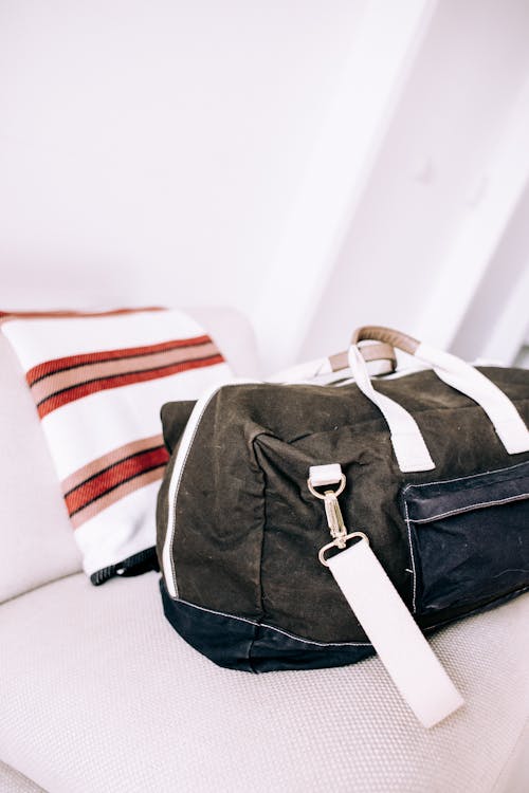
Q1. How long is the metal d-ring near (340,545) physically? (Unit: centimeters)
A1. 4.8

